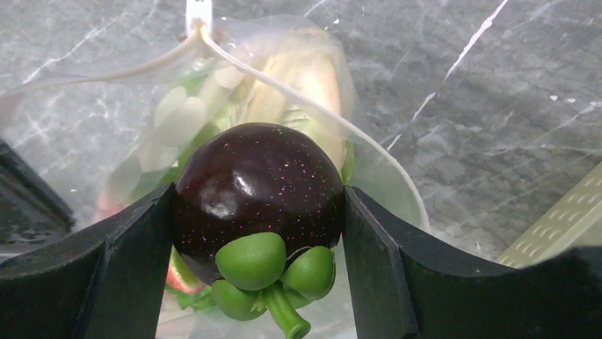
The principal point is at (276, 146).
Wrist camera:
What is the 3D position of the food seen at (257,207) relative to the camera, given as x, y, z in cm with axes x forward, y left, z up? [11.3, 0.6, -1.8]
